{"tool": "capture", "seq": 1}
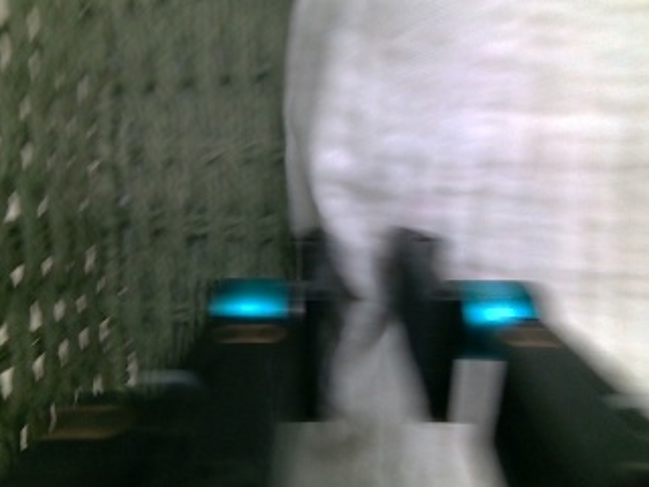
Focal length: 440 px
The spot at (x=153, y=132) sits 4.8 inches from the camera.
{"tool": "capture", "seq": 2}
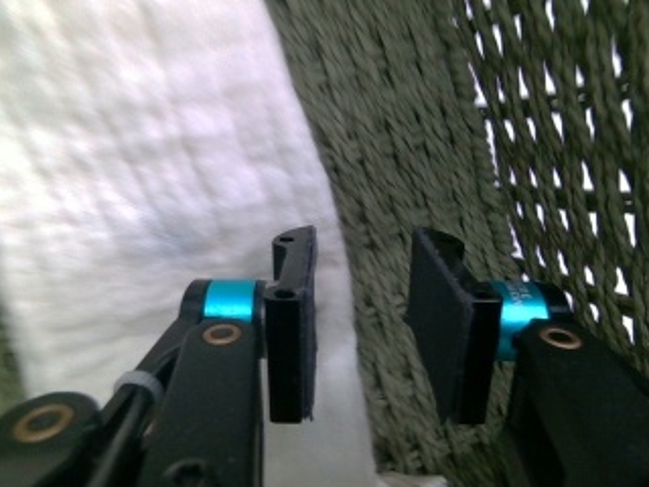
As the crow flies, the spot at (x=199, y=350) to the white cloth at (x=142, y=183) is 2.7 inches.
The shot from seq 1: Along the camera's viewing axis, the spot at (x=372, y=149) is 3.7 inches out.
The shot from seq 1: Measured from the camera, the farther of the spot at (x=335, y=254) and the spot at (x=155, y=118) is the spot at (x=155, y=118).
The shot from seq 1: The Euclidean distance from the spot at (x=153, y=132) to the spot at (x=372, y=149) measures 2.6 inches.
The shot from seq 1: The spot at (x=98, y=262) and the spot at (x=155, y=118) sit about 1.7 inches from each other.
